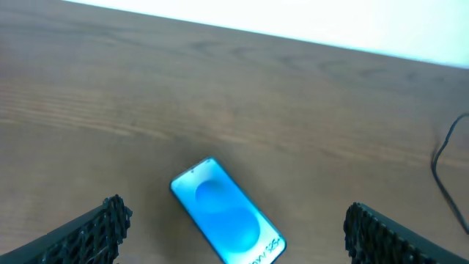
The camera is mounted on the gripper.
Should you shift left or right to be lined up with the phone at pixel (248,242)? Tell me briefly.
From the hand's current position, the phone at pixel (248,242) is to the right.
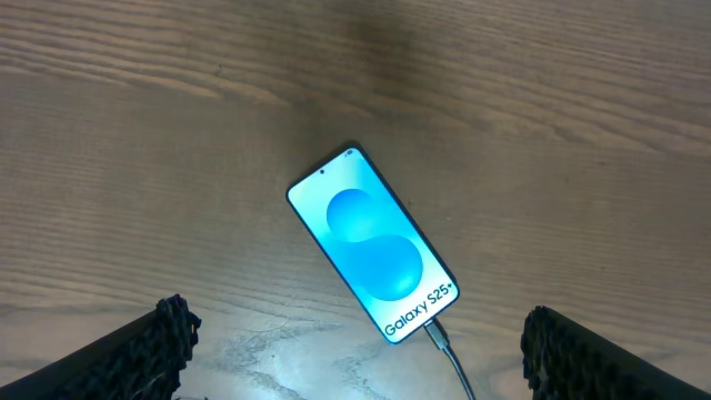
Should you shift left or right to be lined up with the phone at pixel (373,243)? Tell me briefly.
From the hand's current position, the phone at pixel (373,243) is to the right.
